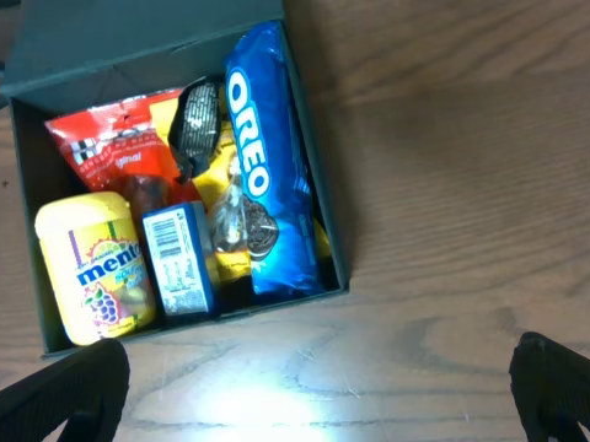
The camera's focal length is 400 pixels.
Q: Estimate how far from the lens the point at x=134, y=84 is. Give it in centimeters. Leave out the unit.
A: 28.5
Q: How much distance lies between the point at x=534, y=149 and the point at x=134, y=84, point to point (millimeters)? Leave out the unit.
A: 302
